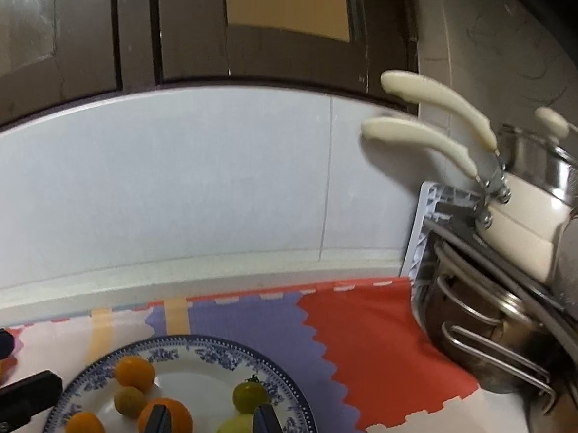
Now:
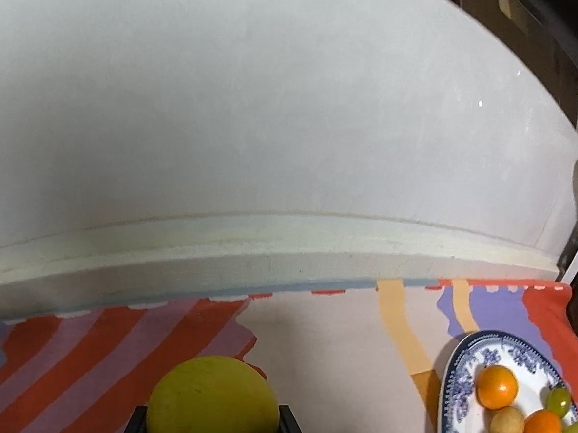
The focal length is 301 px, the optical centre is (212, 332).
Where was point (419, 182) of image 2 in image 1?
[104, 241]
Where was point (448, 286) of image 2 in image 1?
[158, 306]
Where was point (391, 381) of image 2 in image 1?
[71, 367]
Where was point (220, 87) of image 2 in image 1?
out of view
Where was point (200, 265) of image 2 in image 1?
[5, 312]
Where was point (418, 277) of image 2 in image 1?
[131, 303]
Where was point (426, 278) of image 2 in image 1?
[140, 303]
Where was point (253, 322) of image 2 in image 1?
[25, 338]
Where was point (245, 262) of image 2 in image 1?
[22, 309]
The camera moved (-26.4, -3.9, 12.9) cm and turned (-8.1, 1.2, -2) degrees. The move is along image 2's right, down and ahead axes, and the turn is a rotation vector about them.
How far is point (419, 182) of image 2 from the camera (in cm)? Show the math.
Match in image 1: (104, 241)
Lens distortion: too large to triangulate
Depth ≈ 15.4 cm
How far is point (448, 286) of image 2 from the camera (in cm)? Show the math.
Match in image 1: (158, 306)
Lens distortion: too large to triangulate
Depth ≈ 19.9 cm
